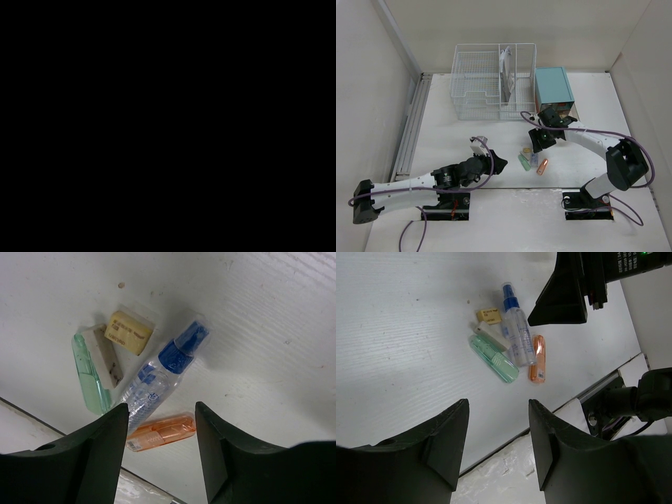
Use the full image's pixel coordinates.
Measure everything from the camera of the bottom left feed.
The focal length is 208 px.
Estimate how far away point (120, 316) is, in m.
0.16
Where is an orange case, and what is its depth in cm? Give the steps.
Position in the image: (162, 432)
Opposite edges: (156, 420), (164, 445)
Apparent span = √((164 - 156)² + (445 - 420)²) = 26 px
Physical span ≈ 2.7 cm
Distance = focal length × physical span / apparent span = 208 × 2.7 / 26 = 21.6 cm
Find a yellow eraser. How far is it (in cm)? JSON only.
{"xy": [127, 333], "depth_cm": 16.1}
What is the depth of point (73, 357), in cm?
20.3
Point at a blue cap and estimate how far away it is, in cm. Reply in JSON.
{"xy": [175, 357], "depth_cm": 15.0}
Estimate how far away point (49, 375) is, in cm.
22.3
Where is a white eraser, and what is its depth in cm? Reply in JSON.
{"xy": [105, 355], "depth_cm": 17.3}
